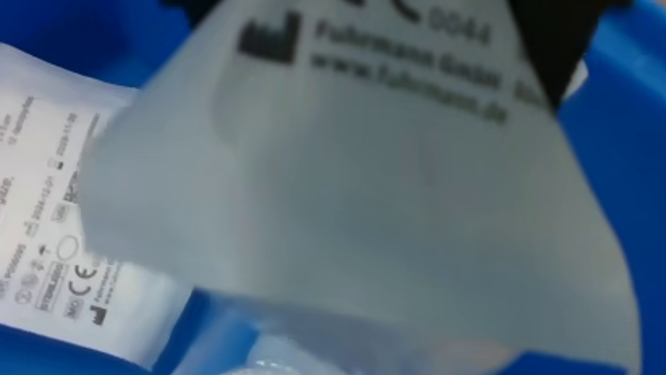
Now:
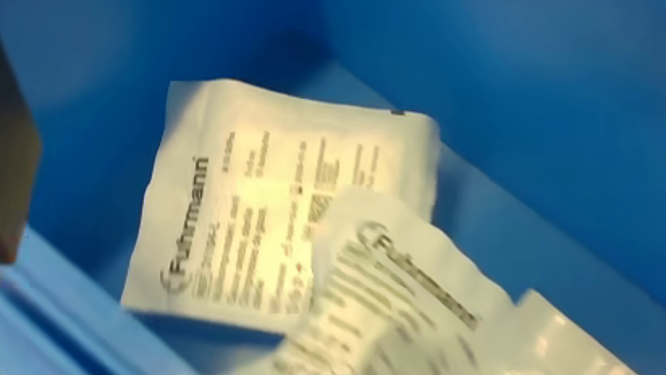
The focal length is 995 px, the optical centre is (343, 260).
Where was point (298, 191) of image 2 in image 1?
[57, 166]
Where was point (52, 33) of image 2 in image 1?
out of view
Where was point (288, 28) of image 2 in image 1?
[86, 2]
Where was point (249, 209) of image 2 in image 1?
out of view
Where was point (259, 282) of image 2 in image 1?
out of view
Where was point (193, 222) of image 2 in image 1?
out of view
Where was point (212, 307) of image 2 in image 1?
out of view
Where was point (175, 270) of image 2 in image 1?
out of view
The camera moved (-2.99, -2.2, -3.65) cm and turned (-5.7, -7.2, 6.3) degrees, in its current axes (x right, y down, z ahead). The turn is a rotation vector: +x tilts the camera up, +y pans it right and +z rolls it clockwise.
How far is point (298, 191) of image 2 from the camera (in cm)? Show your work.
Same point in image 1: (57, 166)
Lens distortion: small
Corrected for the turn = (57, 166) rotated by (5.7, 7.2, -6.3) degrees = (172, 94)
Shift in x = 172 − 298 = -126 px
Pixels from centre = 172 − 343 = -171 px
Depth = (focal length × move right − pixels from centre × move ahead) / shift = (995 × (-2.99) − (-171) × (-3.65)) / (-126) = (-2975.05 − 624.15) / (-126) = -3599.2 / (-126) = 28.6 cm
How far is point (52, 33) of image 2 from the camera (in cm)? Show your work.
Same point in image 1: out of view, so can't triangulate
Depth by eye ≈ 25.9 cm
